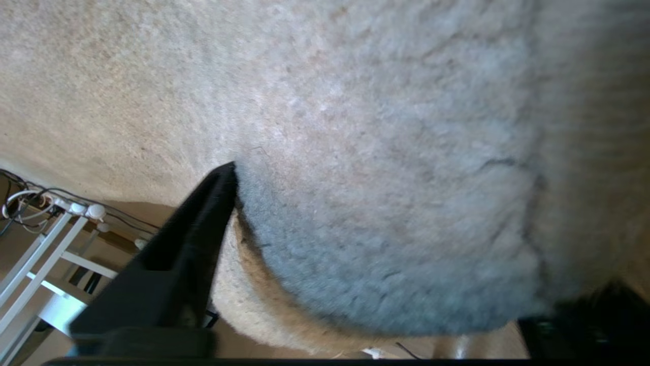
### Say whether the point at column 121, row 64 sits closer to the lens than the point at column 88, row 183 does. (yes/no)
yes

### Say whether the point at column 96, row 195 sits closer to the lens than the point at column 119, row 195 does. (yes/no)
no

### Say whether the point at column 54, row 125 sits closer to the lens than the point at column 49, row 177 does. (yes/no)
yes

### Along the viewing direction, how far away is the point at column 109, row 131?
31 cm

### How distant is the point at column 49, row 177 from the point at column 119, row 195?
38 cm

### Give an estimate of the distance between the point at column 96, row 195 and the point at column 54, row 125.
48 cm

